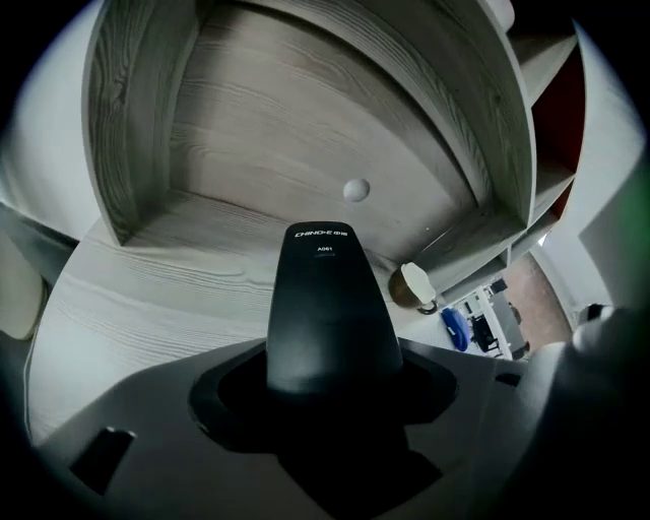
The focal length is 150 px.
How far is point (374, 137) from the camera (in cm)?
18.2
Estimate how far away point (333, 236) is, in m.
0.124
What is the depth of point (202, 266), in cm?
15.0
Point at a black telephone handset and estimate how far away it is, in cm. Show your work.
Pixel: (330, 304)
Endpoints: (268, 326), (381, 292)
Size in pixels = √((381 − 268)² + (326 − 292)²) = 118 px
Physical size ≈ 7.9 cm
Distance = focal length × physical size / size in pixels = 150 × 7.9 / 118 = 10.0 cm
